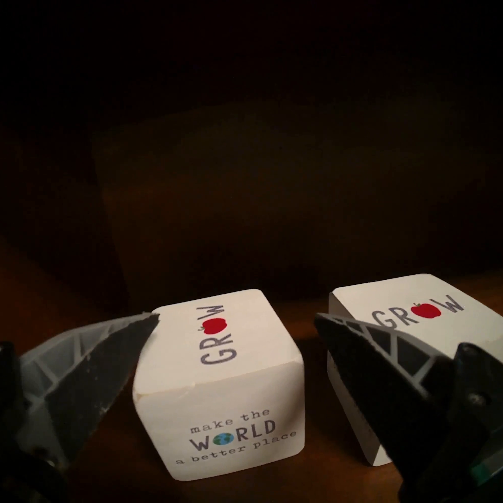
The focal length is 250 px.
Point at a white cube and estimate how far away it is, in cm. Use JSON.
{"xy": [218, 390], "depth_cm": 9.9}
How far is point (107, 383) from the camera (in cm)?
7.9
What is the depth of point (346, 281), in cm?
34.0
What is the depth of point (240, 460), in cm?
11.8
